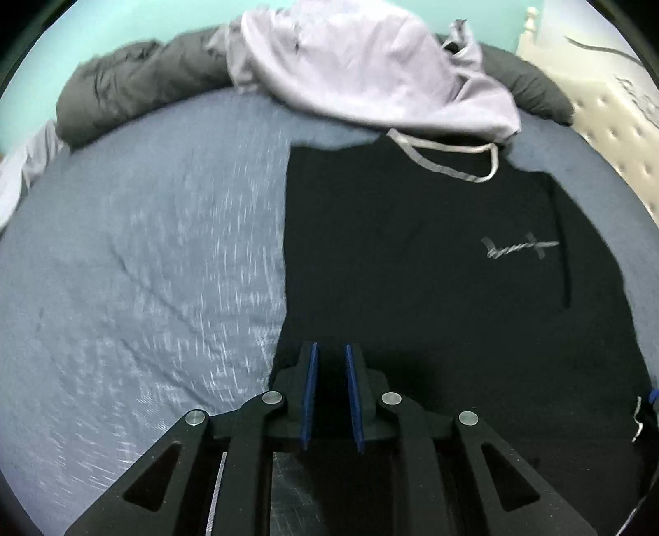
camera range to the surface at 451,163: 26 cm
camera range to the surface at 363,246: 18 cm
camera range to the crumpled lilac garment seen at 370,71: 31 cm
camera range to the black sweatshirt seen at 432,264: 17 cm
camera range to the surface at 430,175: 24 cm
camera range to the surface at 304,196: 20 cm
